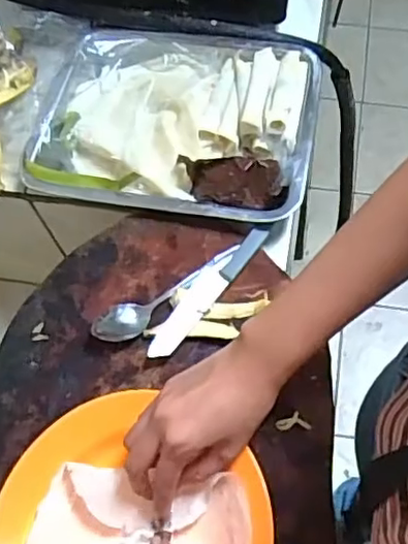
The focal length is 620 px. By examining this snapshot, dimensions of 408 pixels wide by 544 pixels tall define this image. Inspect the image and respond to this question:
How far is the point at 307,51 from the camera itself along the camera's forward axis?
2.297 feet

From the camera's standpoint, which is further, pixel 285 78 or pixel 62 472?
pixel 285 78

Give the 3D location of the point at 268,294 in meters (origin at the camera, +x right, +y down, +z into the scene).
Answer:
(0.062, 0.020, 0.600)

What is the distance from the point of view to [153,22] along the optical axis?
0.734m

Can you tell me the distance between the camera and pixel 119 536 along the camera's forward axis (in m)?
0.513

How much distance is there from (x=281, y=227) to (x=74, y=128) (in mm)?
250

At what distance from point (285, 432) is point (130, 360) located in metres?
0.153

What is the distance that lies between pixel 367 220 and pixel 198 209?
229 mm

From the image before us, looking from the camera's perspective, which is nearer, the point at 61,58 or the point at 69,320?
the point at 69,320

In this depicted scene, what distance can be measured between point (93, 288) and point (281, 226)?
19.6 cm

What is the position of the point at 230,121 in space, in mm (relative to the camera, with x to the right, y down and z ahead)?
(29, -165, 665)

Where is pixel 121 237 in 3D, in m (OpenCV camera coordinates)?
(-0.082, -0.036, 0.642)

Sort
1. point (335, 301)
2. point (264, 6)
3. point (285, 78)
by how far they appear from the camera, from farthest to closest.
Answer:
point (264, 6)
point (285, 78)
point (335, 301)

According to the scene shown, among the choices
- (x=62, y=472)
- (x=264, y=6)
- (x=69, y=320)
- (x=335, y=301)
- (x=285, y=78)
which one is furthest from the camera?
(x=264, y=6)

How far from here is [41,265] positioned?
88.8 centimetres

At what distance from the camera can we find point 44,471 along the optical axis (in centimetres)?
53.6

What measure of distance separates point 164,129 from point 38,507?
385 mm

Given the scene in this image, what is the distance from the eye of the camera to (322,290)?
45.1 centimetres

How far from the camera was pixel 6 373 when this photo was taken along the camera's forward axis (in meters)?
0.596

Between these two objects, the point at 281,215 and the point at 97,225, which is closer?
the point at 281,215

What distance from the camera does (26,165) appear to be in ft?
2.176

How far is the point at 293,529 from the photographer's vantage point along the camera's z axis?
520 millimetres

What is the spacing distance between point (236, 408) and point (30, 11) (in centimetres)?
53.8
